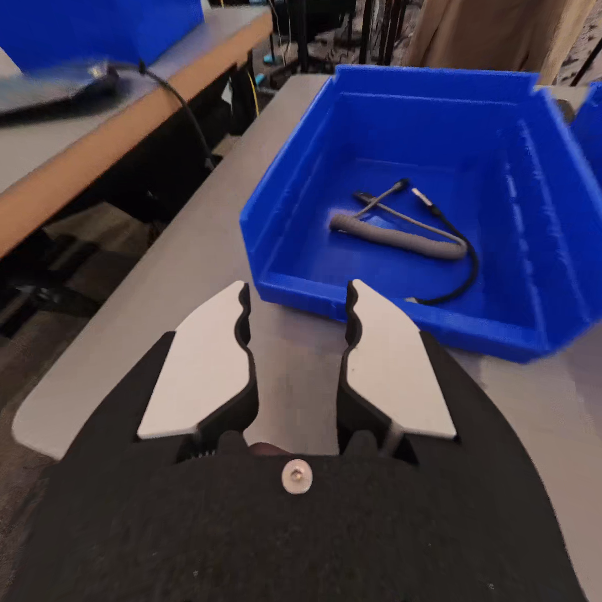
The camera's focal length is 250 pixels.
Prompt: Is the gap between the camera and the point at (x=324, y=162) smaller than 80 centimeters? Answer yes or no.
Response: yes

Prompt: From the camera, how far is the point at (x=599, y=148), in cm? A rough figure will do. Answer in a sentence.
Response: In this image, the depth of the point at (x=599, y=148) is roughly 23 centimeters.

Prompt: Estimate the distance between the camera and the point at (x=465, y=112). Use cm. A rough figure will do. Answer in a sentence.
Response: Measured from the camera, the point at (x=465, y=112) is 29 centimeters away.

Prompt: the depth at the point at (x=574, y=461), in cm? A rough figure will do. Answer in a sentence.
Response: The estimated depth of the point at (x=574, y=461) from the camera is 17 centimeters.

Prompt: In terms of depth, which comes first from the camera: the point at (x=303, y=446) or the point at (x=26, y=456)? Answer in a sentence.
Response: In this photo, of the point at (x=303, y=446) and the point at (x=26, y=456), the one closer to the camera is the point at (x=303, y=446).

Prompt: What's the camera depth reading for the point at (x=125, y=125), in cm? A rough figure will do. Answer in a sentence.
Response: The camera sees the point at (x=125, y=125) at a depth of 27 centimeters.

